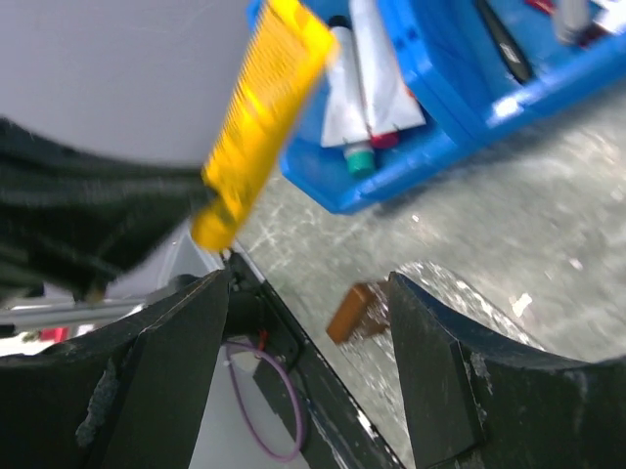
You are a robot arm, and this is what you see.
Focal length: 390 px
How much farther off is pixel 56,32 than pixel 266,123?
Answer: approximately 30.6 centimeters
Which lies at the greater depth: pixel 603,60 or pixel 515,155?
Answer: pixel 515,155
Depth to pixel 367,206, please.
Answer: approximately 39.0 centimeters
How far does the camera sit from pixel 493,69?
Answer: approximately 33.2 centimeters
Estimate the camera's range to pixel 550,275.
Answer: approximately 29.8 centimeters
